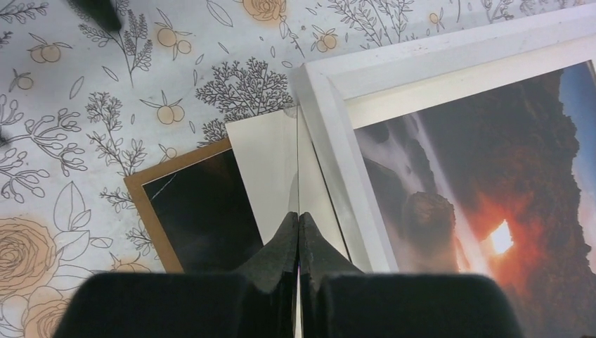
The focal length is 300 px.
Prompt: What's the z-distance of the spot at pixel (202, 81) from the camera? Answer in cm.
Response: 18.5

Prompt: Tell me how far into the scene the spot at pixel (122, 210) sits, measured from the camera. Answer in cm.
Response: 16.6

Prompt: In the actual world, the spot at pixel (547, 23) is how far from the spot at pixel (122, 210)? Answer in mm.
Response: 368

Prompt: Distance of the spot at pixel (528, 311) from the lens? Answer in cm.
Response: 24.1

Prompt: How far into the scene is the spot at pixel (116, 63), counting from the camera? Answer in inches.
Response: 6.8

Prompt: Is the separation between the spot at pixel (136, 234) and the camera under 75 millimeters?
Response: no

